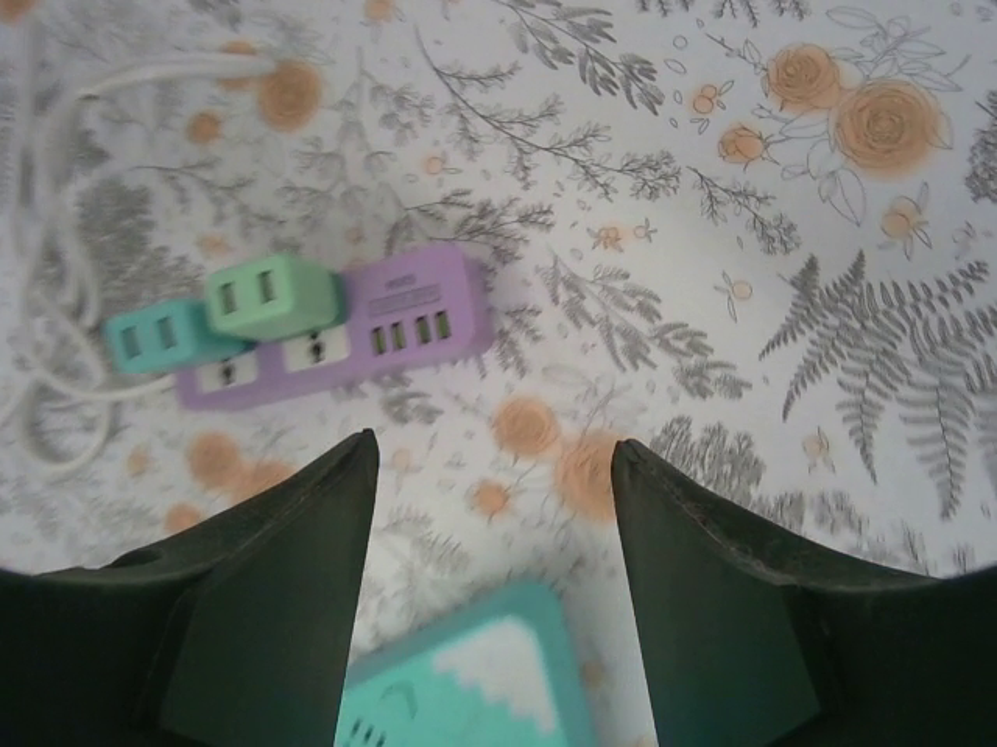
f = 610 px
Sideways direction to move the gripper away from the teal plug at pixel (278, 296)?
Options: left | right
right
Is the direct distance between the purple socket strip and the gripper's fingertips at most 30 cm?
Options: Yes | No
Yes
